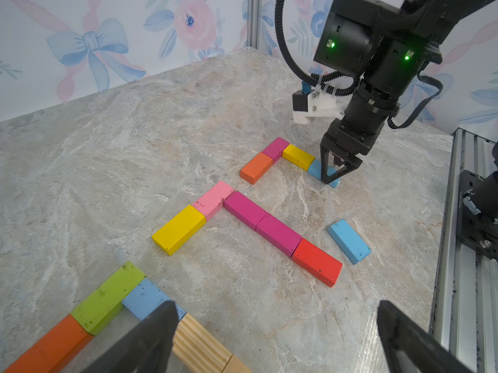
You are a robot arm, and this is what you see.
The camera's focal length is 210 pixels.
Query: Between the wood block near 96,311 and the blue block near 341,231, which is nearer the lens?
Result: the wood block
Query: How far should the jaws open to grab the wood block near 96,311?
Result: 33 mm
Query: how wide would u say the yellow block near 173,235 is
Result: 33 mm
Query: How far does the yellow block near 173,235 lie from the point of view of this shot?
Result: 263 mm
